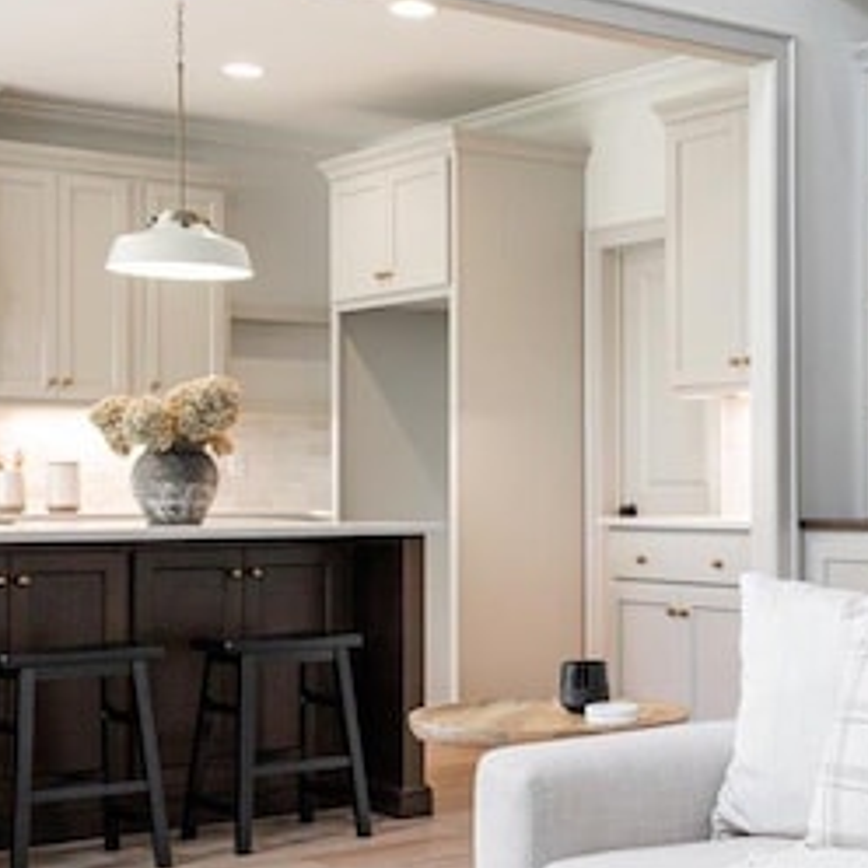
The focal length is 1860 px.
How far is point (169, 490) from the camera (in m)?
5.840
